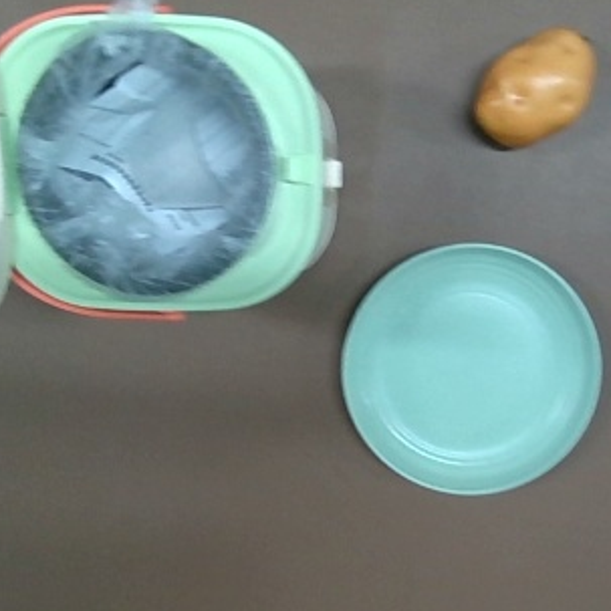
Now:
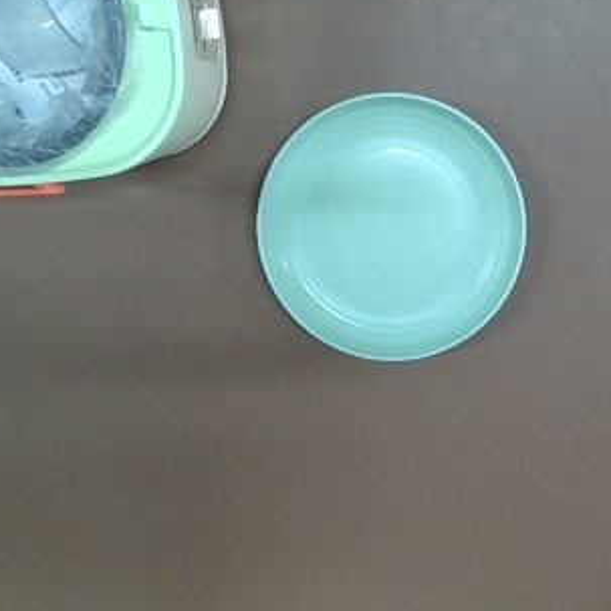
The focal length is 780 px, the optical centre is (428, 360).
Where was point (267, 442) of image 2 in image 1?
[323, 565]
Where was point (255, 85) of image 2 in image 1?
[353, 225]
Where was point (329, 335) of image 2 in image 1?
[399, 465]
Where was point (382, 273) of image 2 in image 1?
[455, 408]
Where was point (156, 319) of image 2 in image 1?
[230, 435]
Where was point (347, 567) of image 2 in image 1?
out of view
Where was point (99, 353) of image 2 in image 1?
[171, 464]
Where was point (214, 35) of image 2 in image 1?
[335, 184]
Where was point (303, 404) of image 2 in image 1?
[364, 529]
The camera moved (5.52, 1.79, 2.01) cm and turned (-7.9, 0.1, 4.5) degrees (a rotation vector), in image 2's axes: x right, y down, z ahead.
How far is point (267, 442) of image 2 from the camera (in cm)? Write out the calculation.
In image 1: (323, 565)
Lens distortion: small
Without the rotation = (323, 565) rotated by (7.9, -0.1, -4.5) degrees = (336, 461)
Shift in x = 336 - 267 = 69 px
Pixels from centre = 336 - 428 = -92 px
Depth = (focal length × move right - pixels from centre × move ahead) / shift = (780 × 5.52 - (-92) × 2.01) / 69 = (4305.6 - (-184.92)) / 69 = 4490.52 / 69 = 65.1 cm
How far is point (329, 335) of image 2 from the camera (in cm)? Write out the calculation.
In image 1: (399, 465)
Lens distortion: small
Without the rotation = (399, 465) rotated by (7.9, -0.1, -4.5) degrees = (402, 359)
Shift in x = 402 - 329 = 73 px
Pixels from centre = 402 - 428 = -26 px
Depth = (focal length × move right - pixels from centre × move ahead) / shift = (780 × 5.52 - (-26) × 2.01) / 73 = (4305.6 - (-52.26)) / 73 = 4357.86 / 73 = 59.7 cm
